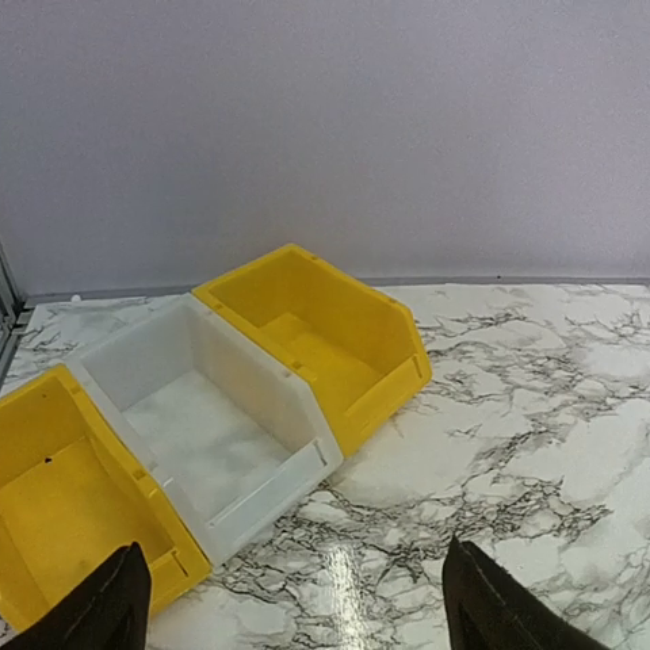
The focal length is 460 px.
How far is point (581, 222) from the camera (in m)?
0.526
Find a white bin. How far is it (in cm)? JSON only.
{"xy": [230, 432], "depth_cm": 36.7}
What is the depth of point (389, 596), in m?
0.270
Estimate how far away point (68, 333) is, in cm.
45.1
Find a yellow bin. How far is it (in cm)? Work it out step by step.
Position in the image: (339, 332)
Opposite edges: (261, 257), (399, 407)
Size in the image = √((399 - 261)² + (407 - 257)²) = 204 px
Actual size ≈ 18.1 cm
Distance from the camera = focal length · actual size / size in the image = 460 · 18.1 / 204 = 40.8 cm
